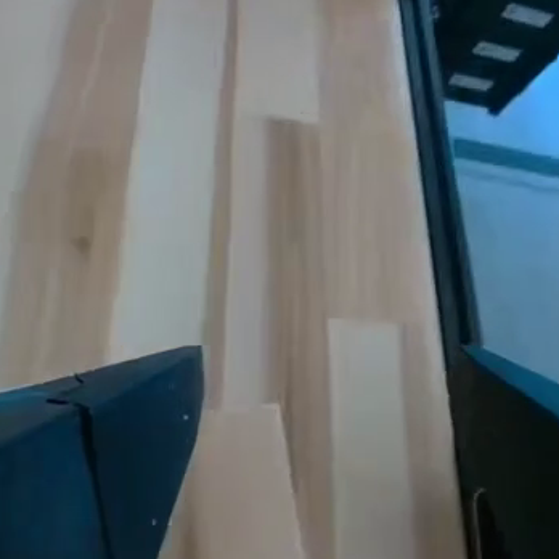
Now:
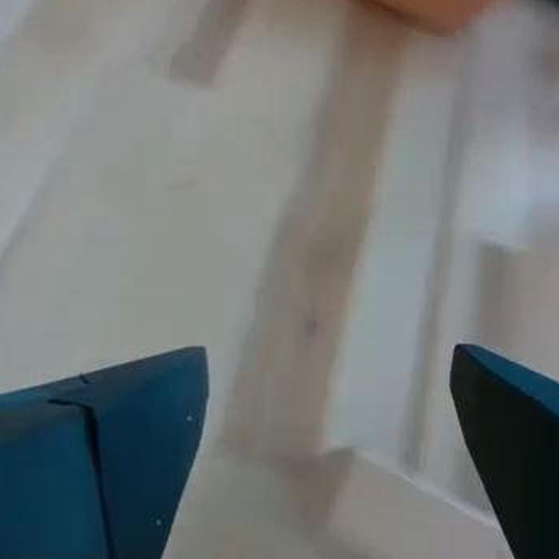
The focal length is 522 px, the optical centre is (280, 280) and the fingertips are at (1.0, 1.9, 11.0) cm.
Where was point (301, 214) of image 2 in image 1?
[56, 132]
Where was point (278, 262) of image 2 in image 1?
[36, 184]
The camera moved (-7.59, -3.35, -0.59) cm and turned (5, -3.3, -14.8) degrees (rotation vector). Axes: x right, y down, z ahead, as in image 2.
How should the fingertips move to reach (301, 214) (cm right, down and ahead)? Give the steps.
Same point in image 1: (56, 132)
Lens distortion: small
Corrected for the turn = (56, 132) rotated by (-5, 3.3, 14.8) degrees = (133, 136)
Disparity in x = 133 - 301 = -168 px
Pixels from centre = 133 - 280 = -147 px
Depth = (focal length * move right - pixels from centre * move ahead) / disparity = (522 * (-7.59) - (-147) * (-0.59)) / (-168) = (-3961.98 - 86.73) / (-168) = -4048.71 / (-168) = 24.1 cm
Right of the camera = (x - centre x) * depth / focal length = (301 - 280) * 24.1 / 522 = 1.0 cm
Down from the camera = (y - centre y) * depth / focal length = (214 - 280) * 24.1 / 522 = -3.0 cm
From the fingertips = (right, down, depth) - fingertips = (1.0, -3.0, 24.1) - (1.0, 1.9, 11.0) = (0.0, -4.9, 13.1) cm
Between the fingers? no
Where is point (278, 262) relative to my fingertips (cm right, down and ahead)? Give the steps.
Same point in image 1: (36, 184)
Lens distortion: small
Corrected for the turn = (36, 184) rotated by (-5, 3.3, 14.8) degrees = (100, 179)
Disparity in x = 100 - 278 = -178 px
Pixels from centre = 100 - 280 = -180 px
Depth = (focal length * move right - pixels from centre * move ahead) / disparity = (522 * (-7.59) - (-180) * (-0.59)) / (-178) = (-3961.98 - 106.2) / (-178) = -4068.18 / (-178) = 22.9 cm
Right of the camera = (x - centre x) * depth / focal length = (278 - 280) * 22.9 / 522 = -0.1 cm
Down from the camera = (y - centre y) * depth / focal length = (262 - 280) * 22.9 / 522 = -0.8 cm
From the fingertips = (right, down, depth) - fingertips = (-0.1, -0.8, 22.9) - (1.0, 1.9, 11.0) = (-1.1, -2.7, 11.9) cm
Between the fingers? no
